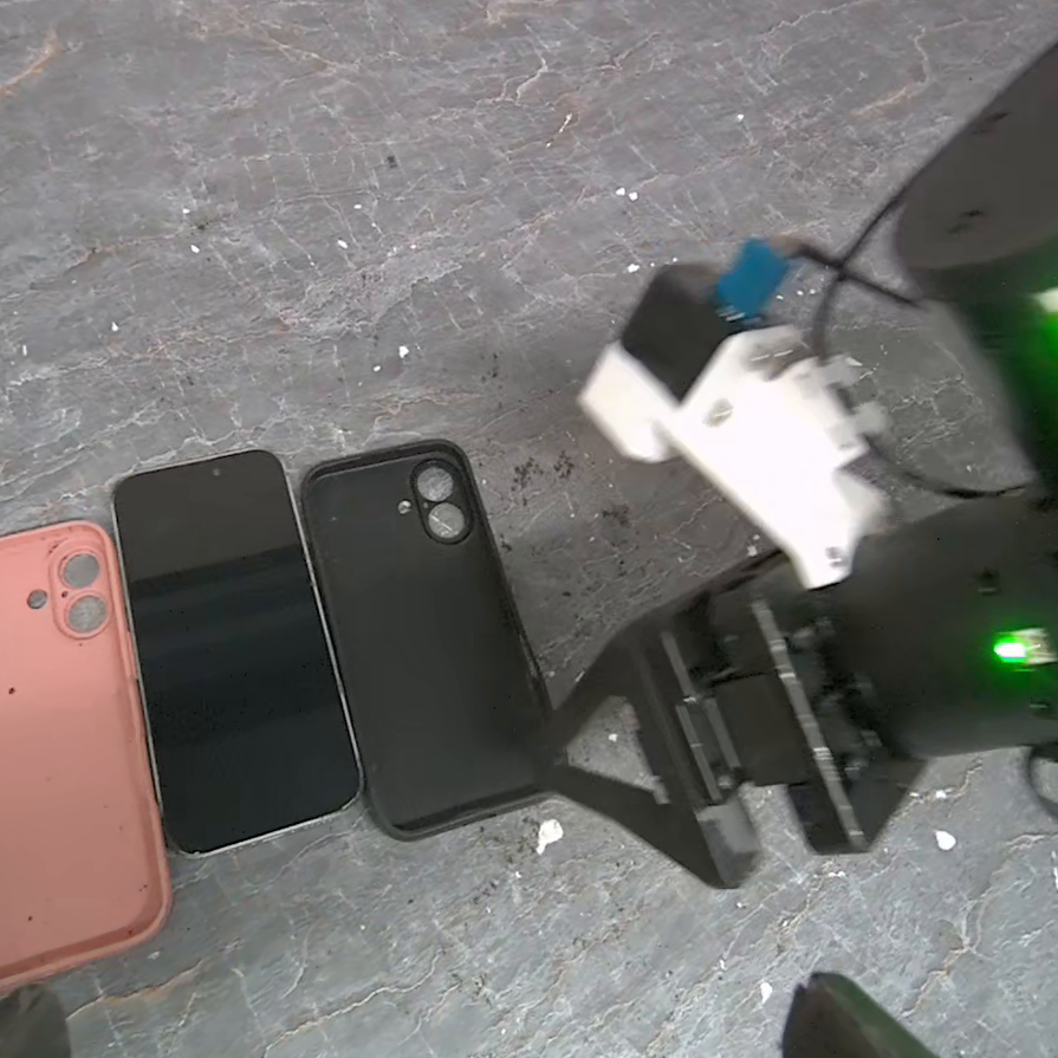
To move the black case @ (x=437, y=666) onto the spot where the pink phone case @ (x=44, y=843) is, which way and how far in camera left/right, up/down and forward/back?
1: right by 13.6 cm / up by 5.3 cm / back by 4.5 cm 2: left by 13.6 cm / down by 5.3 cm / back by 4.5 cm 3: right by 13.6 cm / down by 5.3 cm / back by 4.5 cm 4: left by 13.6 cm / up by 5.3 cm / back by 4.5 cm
2
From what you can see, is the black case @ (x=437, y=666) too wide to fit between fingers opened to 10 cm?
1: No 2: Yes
1
